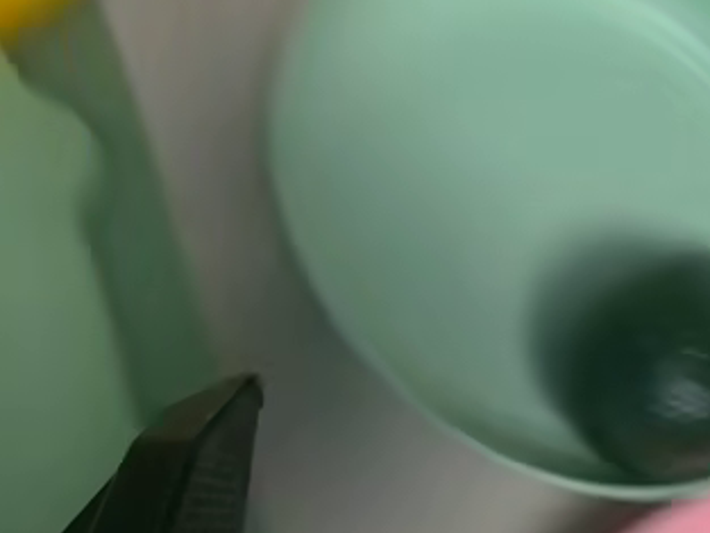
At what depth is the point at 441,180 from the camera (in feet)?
0.89

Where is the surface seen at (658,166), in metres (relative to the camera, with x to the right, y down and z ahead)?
(0.101, -0.033, 0.293)

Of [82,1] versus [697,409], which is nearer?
[697,409]

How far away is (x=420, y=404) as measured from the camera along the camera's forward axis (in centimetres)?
23.7

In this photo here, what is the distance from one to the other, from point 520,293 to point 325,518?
8.7 cm

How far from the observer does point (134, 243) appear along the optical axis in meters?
0.25

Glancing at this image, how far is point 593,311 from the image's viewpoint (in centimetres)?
26.4

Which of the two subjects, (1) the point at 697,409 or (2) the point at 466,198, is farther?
(2) the point at 466,198

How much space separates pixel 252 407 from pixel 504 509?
0.450ft

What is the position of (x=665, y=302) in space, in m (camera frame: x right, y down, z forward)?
(0.080, 0.009, 0.223)

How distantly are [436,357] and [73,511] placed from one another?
3.95 inches

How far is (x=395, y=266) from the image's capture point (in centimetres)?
25.6

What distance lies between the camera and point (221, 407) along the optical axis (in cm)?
11.4

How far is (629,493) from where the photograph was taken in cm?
22.2

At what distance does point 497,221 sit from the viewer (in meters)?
0.27

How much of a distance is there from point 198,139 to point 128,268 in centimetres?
4.5

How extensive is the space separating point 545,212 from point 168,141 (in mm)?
113

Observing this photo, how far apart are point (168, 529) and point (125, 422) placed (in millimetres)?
143

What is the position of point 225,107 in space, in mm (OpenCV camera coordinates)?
(-37, -46, 270)

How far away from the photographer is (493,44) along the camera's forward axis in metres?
0.30
